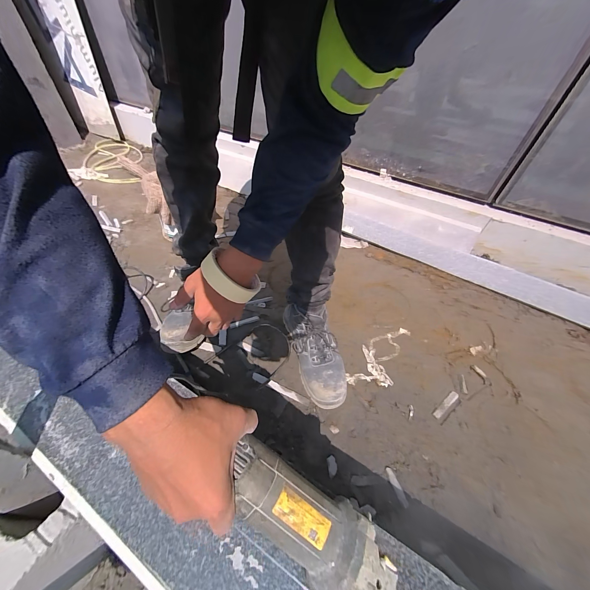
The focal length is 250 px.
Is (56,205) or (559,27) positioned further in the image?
(559,27)

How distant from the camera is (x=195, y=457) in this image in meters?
0.196

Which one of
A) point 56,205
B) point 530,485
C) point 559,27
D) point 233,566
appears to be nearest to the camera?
point 56,205

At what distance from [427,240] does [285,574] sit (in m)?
1.026

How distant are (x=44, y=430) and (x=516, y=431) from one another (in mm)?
933

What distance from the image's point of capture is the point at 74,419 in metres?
0.378

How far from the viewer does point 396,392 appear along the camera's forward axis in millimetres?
655

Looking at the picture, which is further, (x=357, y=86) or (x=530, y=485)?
(x=530, y=485)

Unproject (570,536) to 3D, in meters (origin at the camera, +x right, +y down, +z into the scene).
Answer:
(0.522, 0.457, 0.481)

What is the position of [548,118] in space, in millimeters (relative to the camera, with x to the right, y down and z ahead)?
(740, -517, 742)

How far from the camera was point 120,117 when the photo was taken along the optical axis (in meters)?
1.498

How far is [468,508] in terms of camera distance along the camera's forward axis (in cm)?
51.1

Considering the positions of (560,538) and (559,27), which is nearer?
(560,538)

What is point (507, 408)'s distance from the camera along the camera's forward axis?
0.651m

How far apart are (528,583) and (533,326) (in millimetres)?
689

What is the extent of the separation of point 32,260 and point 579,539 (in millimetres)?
906

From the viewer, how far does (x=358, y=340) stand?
750 mm

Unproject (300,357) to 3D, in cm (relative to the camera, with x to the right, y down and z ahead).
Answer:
(1.5, 15.7, 63.8)

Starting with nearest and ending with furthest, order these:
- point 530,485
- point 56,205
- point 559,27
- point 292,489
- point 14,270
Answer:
point 14,270
point 56,205
point 292,489
point 530,485
point 559,27

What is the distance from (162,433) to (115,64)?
6.559ft

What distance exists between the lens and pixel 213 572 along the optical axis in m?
0.283

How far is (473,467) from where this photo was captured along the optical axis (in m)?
0.549

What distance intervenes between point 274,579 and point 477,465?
1.646 feet
